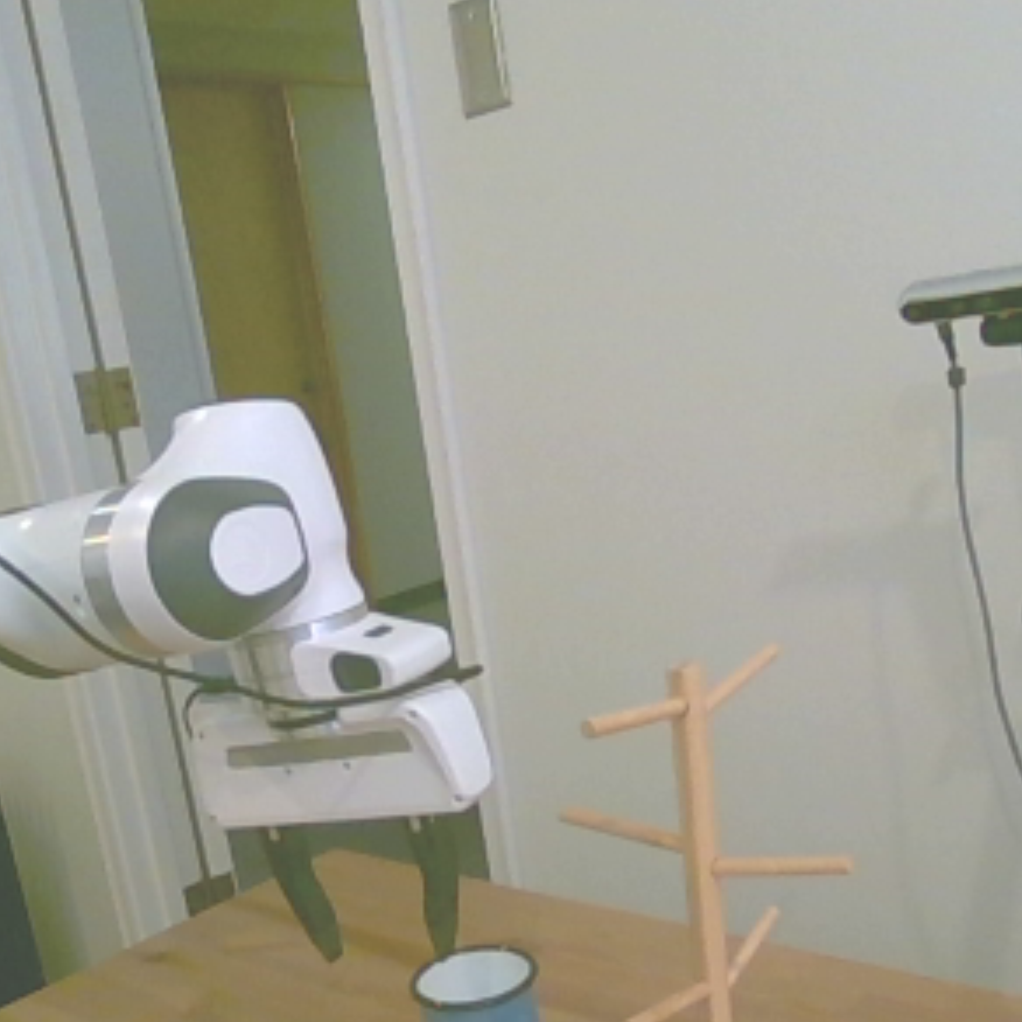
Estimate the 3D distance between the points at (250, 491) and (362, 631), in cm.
11.6
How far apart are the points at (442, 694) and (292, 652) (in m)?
0.09
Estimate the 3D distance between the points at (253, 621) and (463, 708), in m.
0.14
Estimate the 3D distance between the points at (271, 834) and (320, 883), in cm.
4.5
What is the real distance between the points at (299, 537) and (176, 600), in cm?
8.7
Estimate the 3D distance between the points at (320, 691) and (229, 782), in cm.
12.0
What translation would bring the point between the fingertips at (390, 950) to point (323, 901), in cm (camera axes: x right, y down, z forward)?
-4.4, -3.0, 1.0
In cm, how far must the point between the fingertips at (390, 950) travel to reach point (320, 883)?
6.2
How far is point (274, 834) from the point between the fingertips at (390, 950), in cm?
10.3
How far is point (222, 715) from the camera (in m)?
0.85
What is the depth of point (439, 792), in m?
0.80
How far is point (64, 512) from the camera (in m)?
0.73
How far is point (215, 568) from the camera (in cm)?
70.0
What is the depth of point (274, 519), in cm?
73.5
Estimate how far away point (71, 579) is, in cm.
71.5
